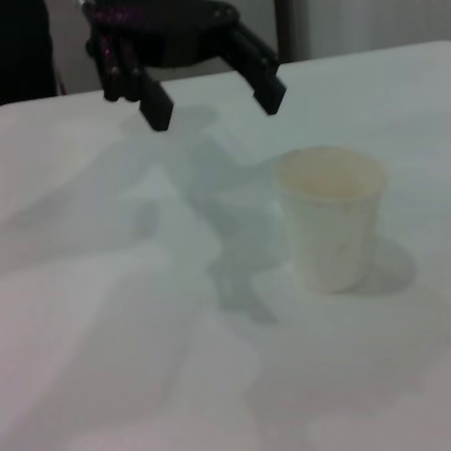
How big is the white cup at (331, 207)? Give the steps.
Physical size: about 9.9 cm
Opposite edges: (331, 147), (331, 292)
Size in pixels = 292 - 147 = 145 px
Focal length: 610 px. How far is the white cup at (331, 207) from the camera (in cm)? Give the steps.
Distance from the camera = focal length * physical size / size in pixels = 610 * 9.9 / 145 = 41.6 cm
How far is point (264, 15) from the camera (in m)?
2.028
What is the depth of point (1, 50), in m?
1.110
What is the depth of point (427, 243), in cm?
45.7
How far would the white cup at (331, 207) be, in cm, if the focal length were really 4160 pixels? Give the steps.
Distance from the camera = focal length * physical size / size in pixels = 4160 * 9.9 / 145 = 284.0 cm
